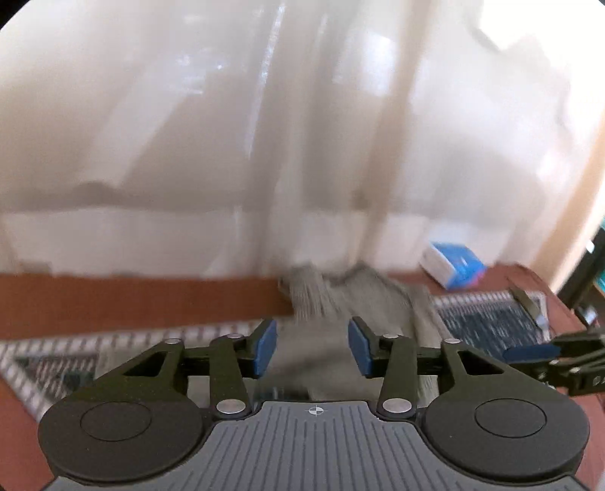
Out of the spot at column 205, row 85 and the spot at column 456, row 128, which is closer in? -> spot at column 205, row 85
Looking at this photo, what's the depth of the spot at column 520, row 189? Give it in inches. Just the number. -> 21.5
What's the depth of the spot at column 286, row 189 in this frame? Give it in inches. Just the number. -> 14.9
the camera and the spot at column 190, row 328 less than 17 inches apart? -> Yes.
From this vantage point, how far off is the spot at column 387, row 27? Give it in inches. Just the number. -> 10.6
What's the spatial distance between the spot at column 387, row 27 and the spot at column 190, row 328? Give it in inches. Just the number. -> 18.4
